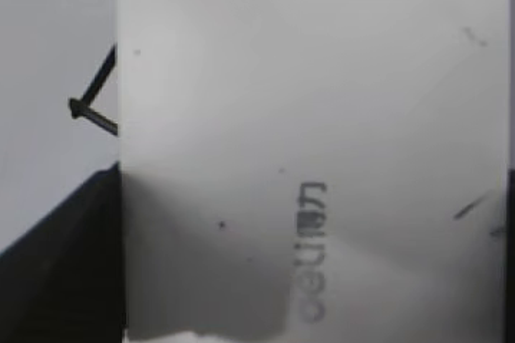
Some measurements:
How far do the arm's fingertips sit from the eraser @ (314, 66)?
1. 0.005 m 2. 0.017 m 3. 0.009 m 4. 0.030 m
4.
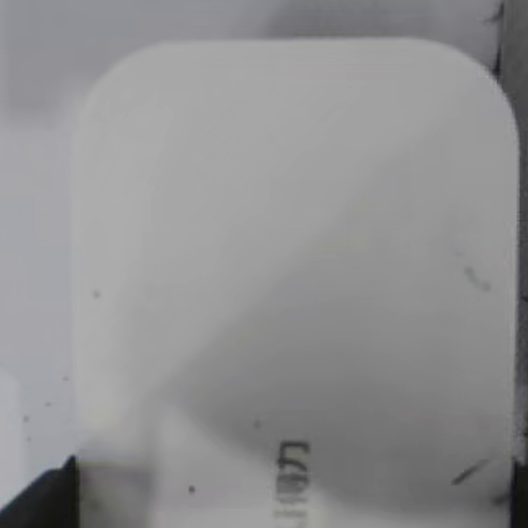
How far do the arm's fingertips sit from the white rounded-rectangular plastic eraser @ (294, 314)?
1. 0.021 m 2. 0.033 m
2.
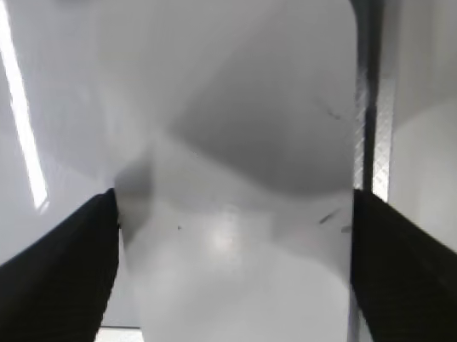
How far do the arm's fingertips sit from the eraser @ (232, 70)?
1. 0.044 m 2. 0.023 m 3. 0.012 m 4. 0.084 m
1.
